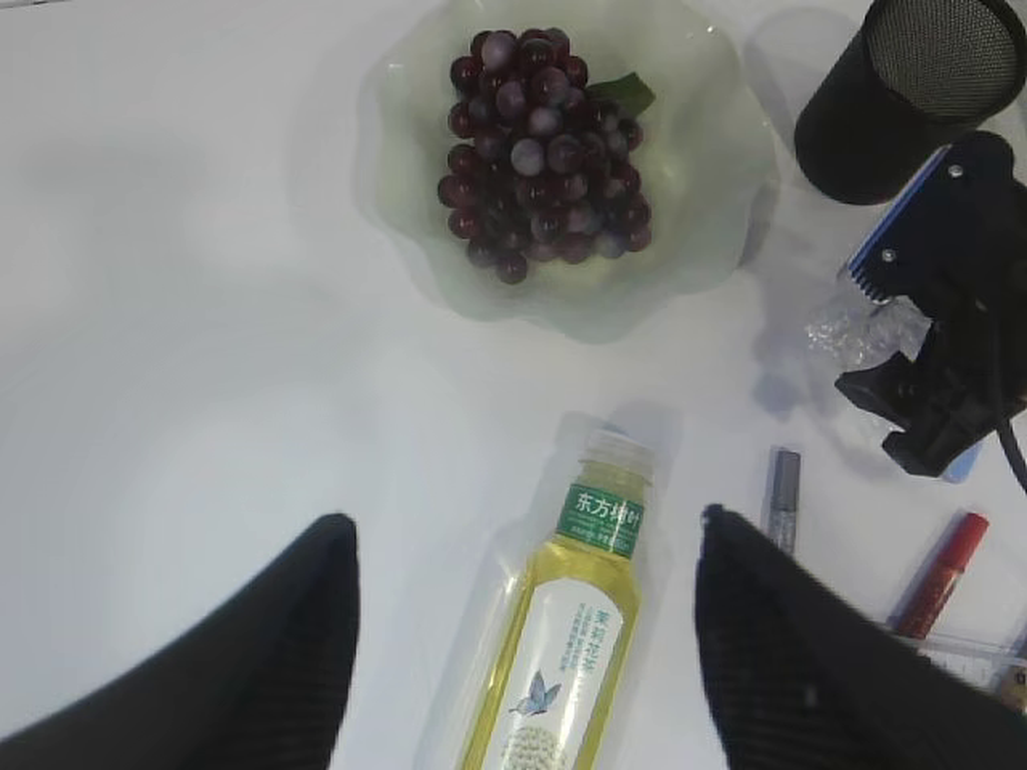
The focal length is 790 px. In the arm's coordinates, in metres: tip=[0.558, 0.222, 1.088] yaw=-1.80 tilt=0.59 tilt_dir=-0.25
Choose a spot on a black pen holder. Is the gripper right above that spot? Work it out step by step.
Black pen holder: pixel (923, 89)
Spot straight below the gripper: (510, 543)
Offset right in the image ≈ 0.203 m
Offset up in the image ≈ 0.227 m
Image right, in the arm's axes = (cos(yaw), sin(yaw)) = (cos(-1.80), sin(-1.80)) = (-0.227, -0.974)
Image up, in the arm's axes = (-sin(yaw), cos(yaw)) = (0.974, -0.227)
Move = offset right × image right + offset up × image up = 0.203 × (-0.227, -0.974) + 0.227 × (0.974, -0.227) = (0.175, -0.249) m
New position = tip + move = (0.558, 0.222) + (0.175, -0.249) = (0.733, -0.027) m
Distance to move = √(0.175² + (-0.249)²) = 0.304 m
Lined up (within 0.02 m)? 0.304 ≥ 0.02, so no
